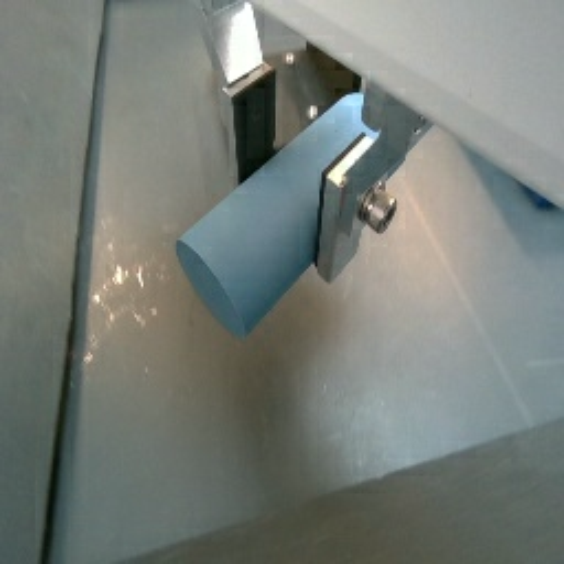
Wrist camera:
Q1. Taking 20 inches as the threshold, is point (x=98, y=490) beyond it from the camera? True or false?
A1. False

Q2. Of point (x=468, y=283) and point (x=446, y=426), which one is farther from the camera?
A2. point (x=468, y=283)

Q3. How much more remote from the camera is point (x=82, y=89) than point (x=476, y=428) in inches? Digits only.
A3. 5

